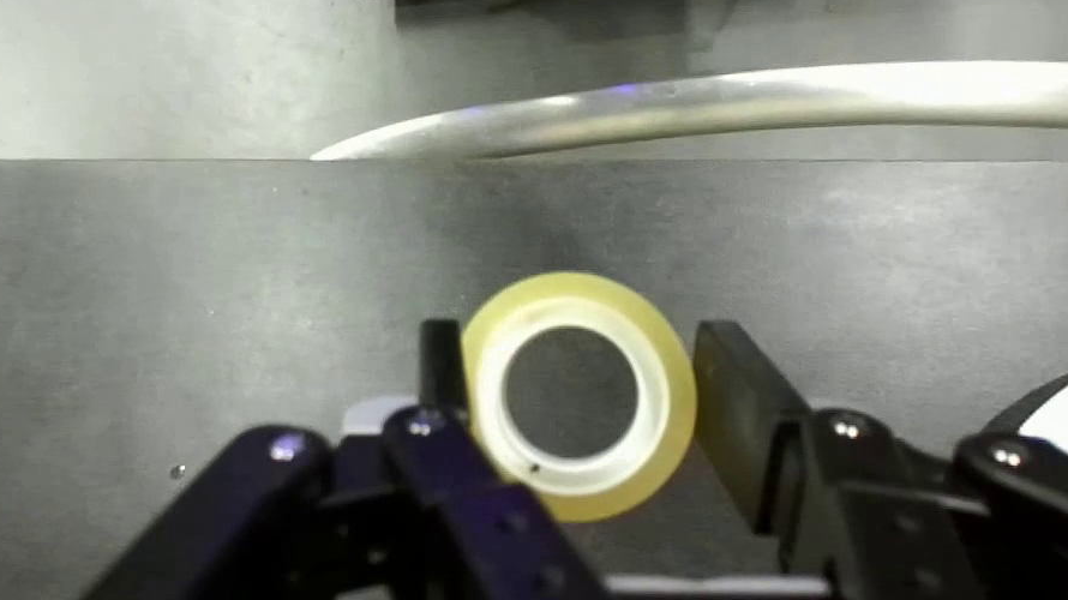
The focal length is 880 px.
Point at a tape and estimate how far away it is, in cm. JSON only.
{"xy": [593, 485], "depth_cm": 16.7}
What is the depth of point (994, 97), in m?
0.339
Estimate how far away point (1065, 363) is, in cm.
25.1
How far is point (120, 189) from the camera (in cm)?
35.2
